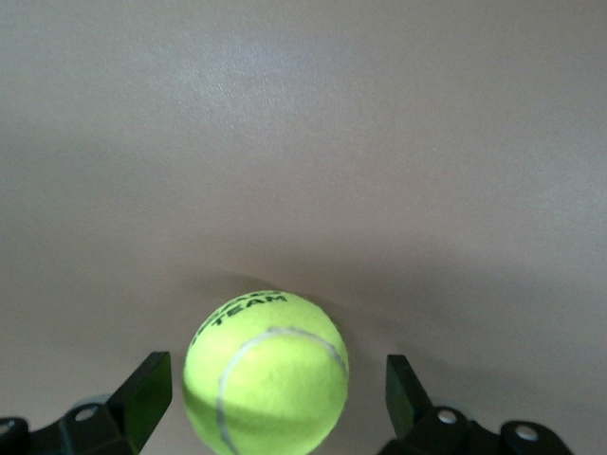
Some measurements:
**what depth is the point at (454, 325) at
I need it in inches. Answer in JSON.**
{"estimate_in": 7.1}

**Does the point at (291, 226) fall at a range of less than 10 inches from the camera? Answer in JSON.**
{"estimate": true}

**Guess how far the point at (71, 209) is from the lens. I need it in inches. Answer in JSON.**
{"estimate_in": 7.0}

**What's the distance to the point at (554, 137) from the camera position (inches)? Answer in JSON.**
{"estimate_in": 6.6}

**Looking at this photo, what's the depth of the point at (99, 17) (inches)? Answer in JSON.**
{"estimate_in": 6.6}

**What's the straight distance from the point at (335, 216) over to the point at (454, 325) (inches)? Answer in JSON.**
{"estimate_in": 3.2}

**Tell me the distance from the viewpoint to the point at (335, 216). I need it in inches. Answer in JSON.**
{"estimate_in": 6.9}

